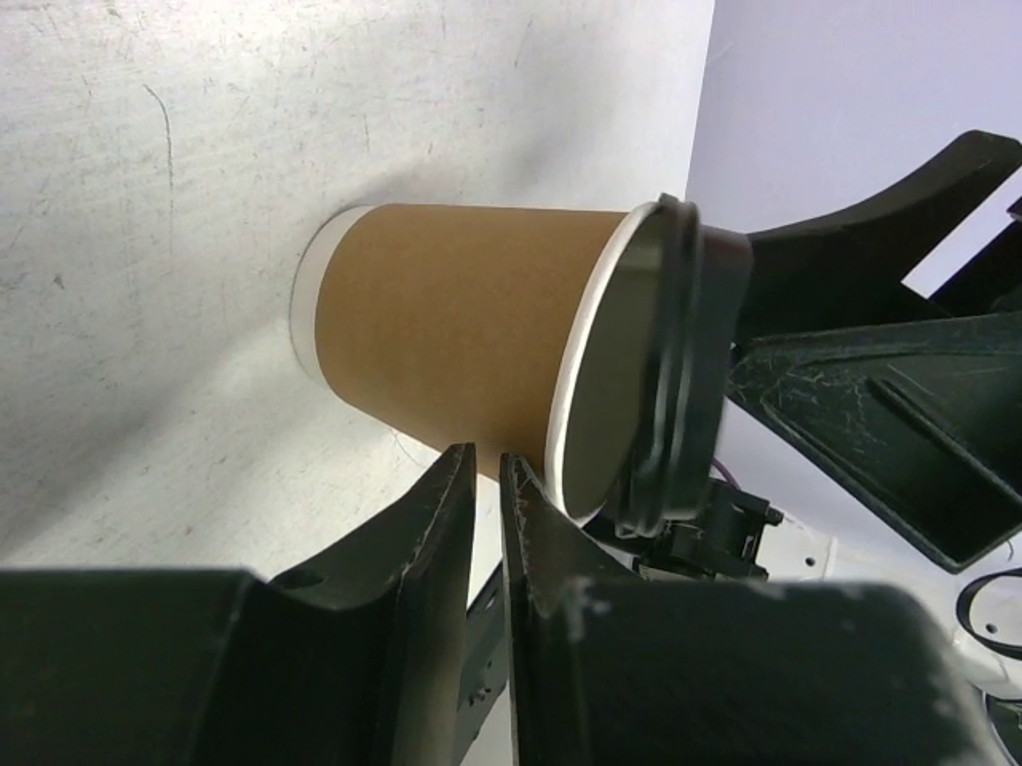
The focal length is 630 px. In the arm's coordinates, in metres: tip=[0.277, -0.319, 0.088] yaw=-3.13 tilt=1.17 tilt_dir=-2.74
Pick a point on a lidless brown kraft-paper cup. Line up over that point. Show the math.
Lidless brown kraft-paper cup: pixel (484, 326)
Spot straight below the gripper: (255, 394)
Offset right in the image ≈ 0.011 m
Offset up in the image ≈ 0.029 m
Image right, in the arm's axes = (cos(yaw), sin(yaw)) = (cos(-3.13), sin(-3.13)) = (-1.000, -0.012)
Image up, in the arm's axes = (-sin(yaw), cos(yaw)) = (0.012, -1.000)
Move = offset right · image right + offset up · image up = 0.011 · (-1.000, -0.012) + 0.029 · (0.012, -1.000) = (-0.011, -0.029) m
New position = tip + move = (0.277, -0.319) + (-0.011, -0.029) = (0.266, -0.348) m
Distance to move = √((-0.011)² + (-0.029)²) = 0.031 m
Lined up before the move (within 0.02 m)? 0.031 ≥ 0.02, so no
